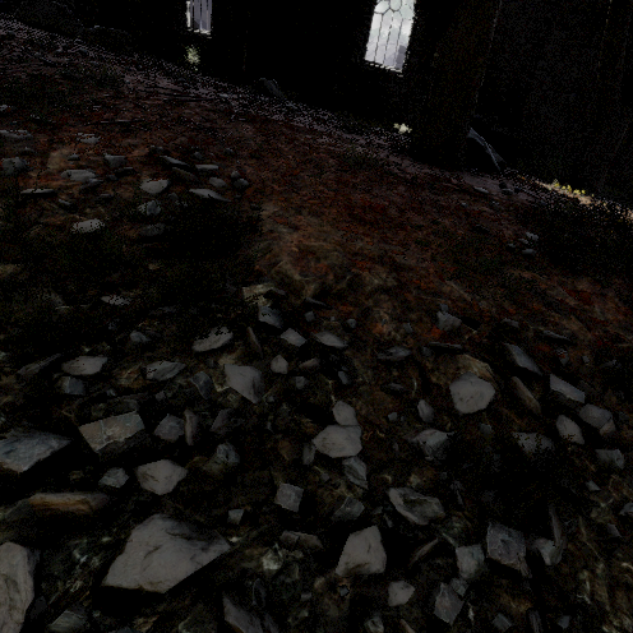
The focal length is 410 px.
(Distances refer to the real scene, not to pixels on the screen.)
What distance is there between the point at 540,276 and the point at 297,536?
6.90 feet

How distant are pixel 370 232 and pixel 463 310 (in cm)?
79

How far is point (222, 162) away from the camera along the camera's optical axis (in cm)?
299

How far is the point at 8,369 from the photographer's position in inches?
57.0

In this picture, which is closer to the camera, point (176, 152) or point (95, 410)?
point (95, 410)

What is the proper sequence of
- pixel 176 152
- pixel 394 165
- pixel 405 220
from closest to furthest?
pixel 405 220
pixel 176 152
pixel 394 165

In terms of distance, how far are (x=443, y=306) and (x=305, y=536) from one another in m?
1.32

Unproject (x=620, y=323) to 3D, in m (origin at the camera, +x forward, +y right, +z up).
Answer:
(2.14, 1.68, -0.04)

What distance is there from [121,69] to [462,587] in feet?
19.3

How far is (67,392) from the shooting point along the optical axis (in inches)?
53.7

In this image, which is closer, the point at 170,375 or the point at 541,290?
the point at 170,375

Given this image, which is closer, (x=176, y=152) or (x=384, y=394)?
(x=384, y=394)

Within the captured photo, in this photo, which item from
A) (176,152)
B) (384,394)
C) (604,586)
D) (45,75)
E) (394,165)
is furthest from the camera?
(45,75)

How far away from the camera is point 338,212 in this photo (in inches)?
104

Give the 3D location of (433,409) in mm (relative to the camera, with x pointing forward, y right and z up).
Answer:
(1522, 454, -358)

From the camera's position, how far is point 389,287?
2.09 metres

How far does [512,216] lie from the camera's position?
10.2 feet

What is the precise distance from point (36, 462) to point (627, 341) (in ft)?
8.41

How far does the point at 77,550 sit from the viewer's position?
103 cm

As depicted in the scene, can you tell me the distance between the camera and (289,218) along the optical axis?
2501mm

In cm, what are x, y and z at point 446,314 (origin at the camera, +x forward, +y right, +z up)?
(193, 63, 1)

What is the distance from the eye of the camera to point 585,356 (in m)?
1.87

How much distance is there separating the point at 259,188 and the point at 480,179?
253cm
